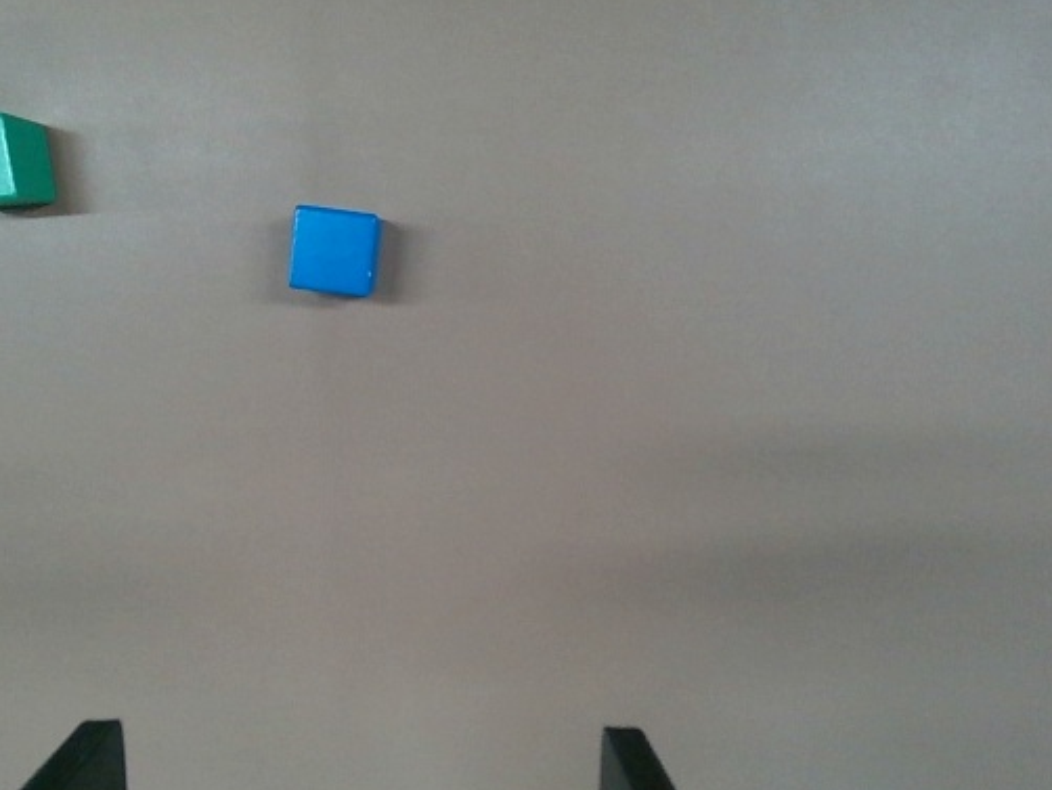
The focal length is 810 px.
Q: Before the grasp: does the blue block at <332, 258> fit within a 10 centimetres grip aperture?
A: Yes.
